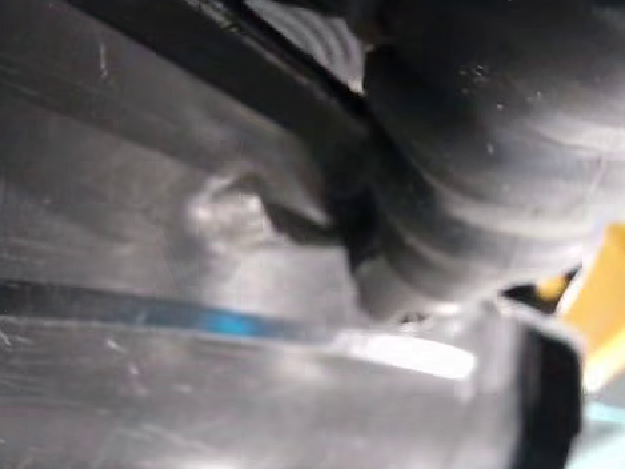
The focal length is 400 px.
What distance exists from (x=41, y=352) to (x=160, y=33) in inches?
3.30

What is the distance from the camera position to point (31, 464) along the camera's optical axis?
0.342 ft

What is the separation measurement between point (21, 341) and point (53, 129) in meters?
0.055

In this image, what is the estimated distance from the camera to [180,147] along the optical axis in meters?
0.104

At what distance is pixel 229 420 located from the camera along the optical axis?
0.130 m

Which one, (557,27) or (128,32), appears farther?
(128,32)

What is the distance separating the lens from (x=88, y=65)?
9.0cm

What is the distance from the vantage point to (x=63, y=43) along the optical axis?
0.087 m

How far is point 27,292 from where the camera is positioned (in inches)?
4.26

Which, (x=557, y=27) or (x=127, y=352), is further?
(x=127, y=352)

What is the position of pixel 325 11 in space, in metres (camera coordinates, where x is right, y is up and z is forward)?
(0.003, 0.046, 0.091)

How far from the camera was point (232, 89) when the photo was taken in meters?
0.099

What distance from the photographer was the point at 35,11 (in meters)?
0.084

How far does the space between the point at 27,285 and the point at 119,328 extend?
2.5 centimetres

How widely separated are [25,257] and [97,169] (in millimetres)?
28

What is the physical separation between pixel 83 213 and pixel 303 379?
0.081 meters

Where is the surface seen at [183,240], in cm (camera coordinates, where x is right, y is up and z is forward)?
(-3.5, -0.2, 11.3)

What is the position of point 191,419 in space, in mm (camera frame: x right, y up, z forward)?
(-39, -60, 128)

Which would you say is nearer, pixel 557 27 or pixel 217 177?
pixel 557 27

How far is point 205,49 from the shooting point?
0.313 ft

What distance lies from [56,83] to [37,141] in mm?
13
